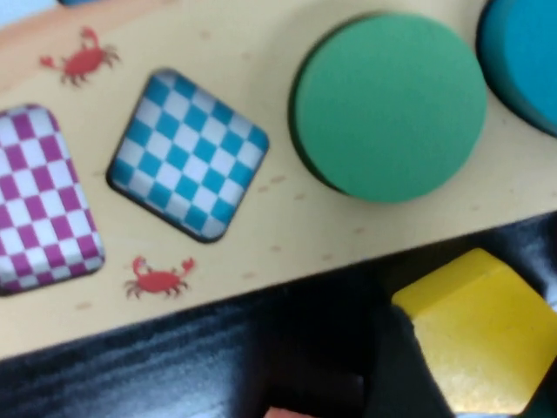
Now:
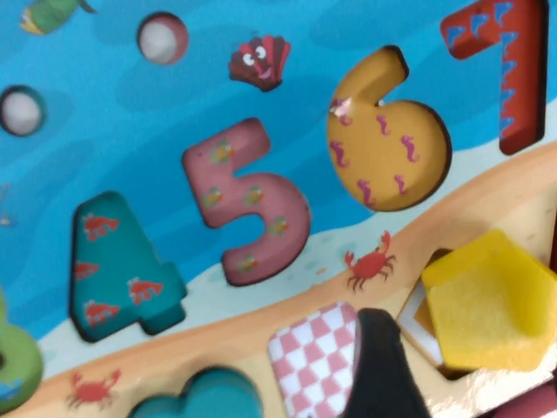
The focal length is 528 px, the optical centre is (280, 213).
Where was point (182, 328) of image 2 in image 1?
out of view
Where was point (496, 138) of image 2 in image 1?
out of view
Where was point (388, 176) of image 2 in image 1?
out of view
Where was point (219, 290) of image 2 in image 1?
out of view
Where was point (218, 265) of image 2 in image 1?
out of view
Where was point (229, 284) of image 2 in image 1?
out of view
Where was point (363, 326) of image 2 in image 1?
on the gripper
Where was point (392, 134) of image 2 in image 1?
out of view
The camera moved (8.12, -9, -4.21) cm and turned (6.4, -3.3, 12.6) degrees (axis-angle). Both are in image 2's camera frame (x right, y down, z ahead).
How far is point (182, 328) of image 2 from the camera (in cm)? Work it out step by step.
Same point in image 1: out of view, so can't triangulate
Depth ~ 14.6 cm
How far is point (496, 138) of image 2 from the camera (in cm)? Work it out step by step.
Same point in image 1: out of view, so can't triangulate
Depth ~ 14.4 cm
